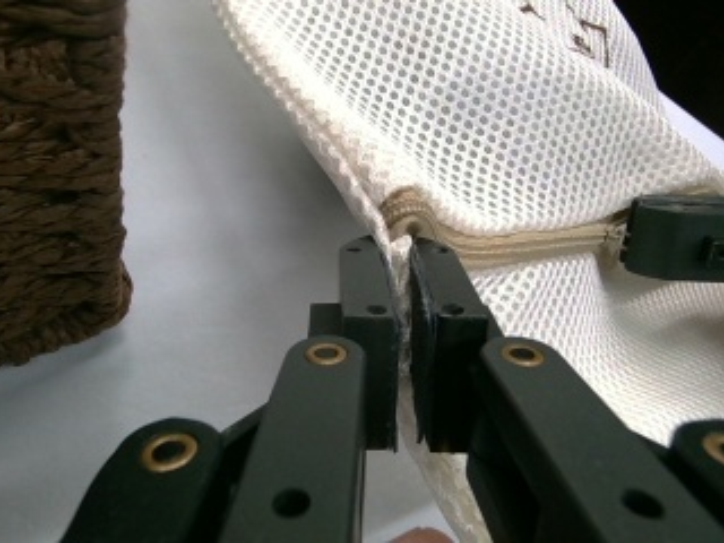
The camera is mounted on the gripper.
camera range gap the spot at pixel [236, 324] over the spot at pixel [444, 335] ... 2.2 inches
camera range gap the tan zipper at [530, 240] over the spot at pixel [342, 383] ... 3.3 inches
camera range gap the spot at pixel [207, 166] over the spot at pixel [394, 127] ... 1.3 inches
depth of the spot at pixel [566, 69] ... 6.0 inches
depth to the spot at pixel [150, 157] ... 6.3 inches
